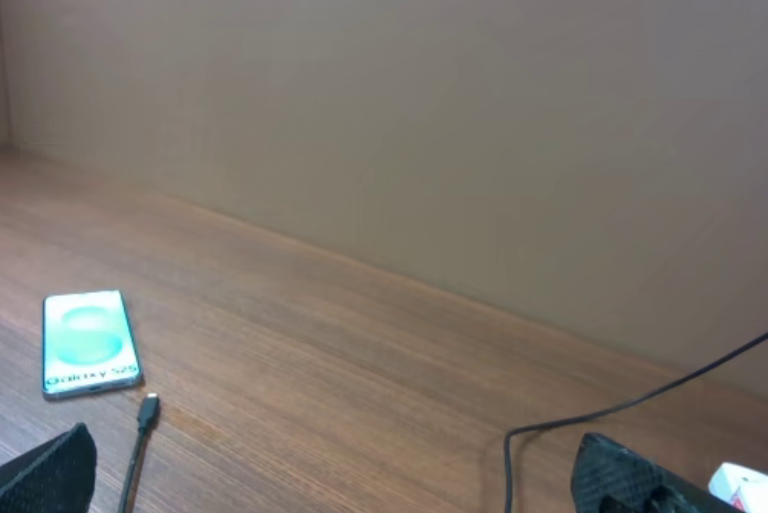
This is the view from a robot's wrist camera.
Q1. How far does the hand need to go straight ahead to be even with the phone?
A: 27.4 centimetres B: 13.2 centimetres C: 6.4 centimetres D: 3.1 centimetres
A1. A

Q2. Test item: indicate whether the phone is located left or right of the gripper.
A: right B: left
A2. B

